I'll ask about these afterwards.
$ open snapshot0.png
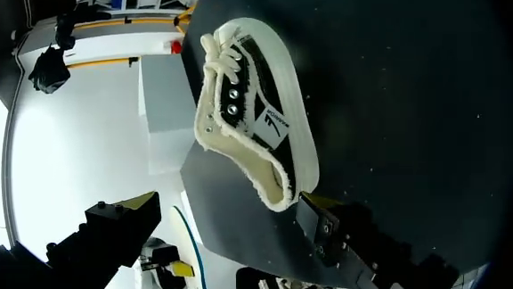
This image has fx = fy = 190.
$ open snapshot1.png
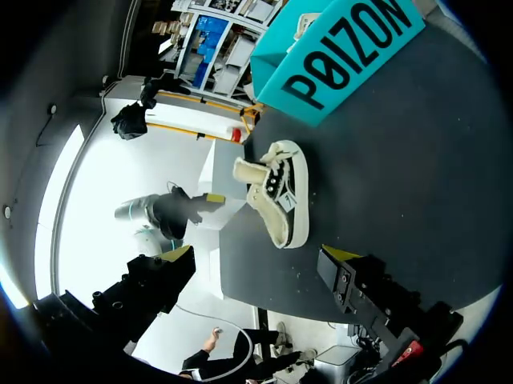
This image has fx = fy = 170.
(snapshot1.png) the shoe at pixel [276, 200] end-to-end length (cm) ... 21
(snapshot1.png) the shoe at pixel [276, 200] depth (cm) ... 33
